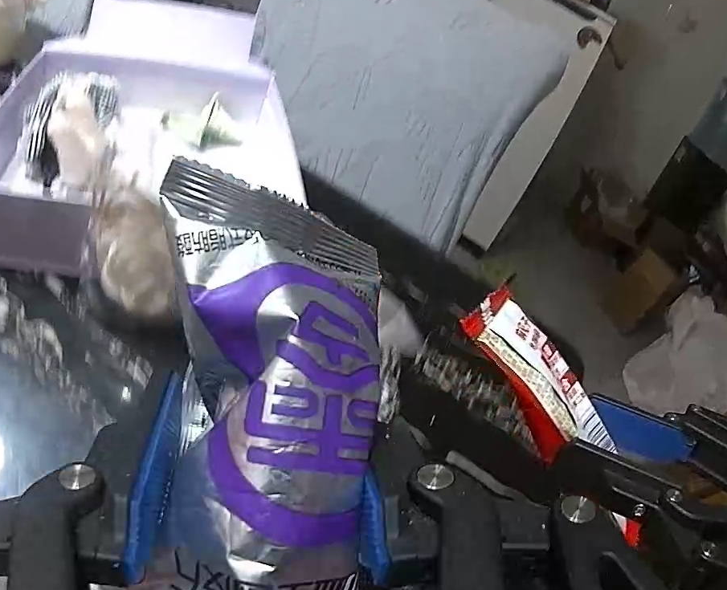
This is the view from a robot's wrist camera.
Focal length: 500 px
Input: Less than 60 mm between the lens and the silver packet at 281,419? Answer in JSON.
Output: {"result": false}
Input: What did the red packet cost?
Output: Can't tell from the photo
Input: Which object lies further away from the lens, the spot at 552,29 or the spot at 214,118? Answer in JSON.
Output: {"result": "spot at 552,29"}
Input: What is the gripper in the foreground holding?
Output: A silver and purple packet
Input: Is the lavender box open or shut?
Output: Open
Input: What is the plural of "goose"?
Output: Geese
Input: What depth does the camera see the spot at 373,397 at? Report lengths in millimetres. Answer in JSON.
Output: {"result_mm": 93}
Input: If you measured from the camera, how much farther would the spot at 553,233 be than the lavender box at 28,226? Report lengths in millimetres. Answer in JSON.
Output: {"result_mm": 2051}
